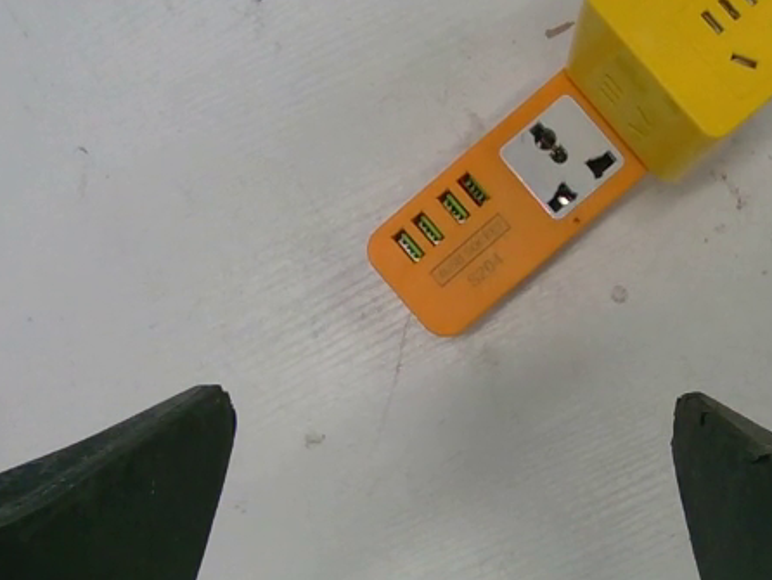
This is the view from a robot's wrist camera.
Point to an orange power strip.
490,225

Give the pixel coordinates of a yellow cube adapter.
715,25

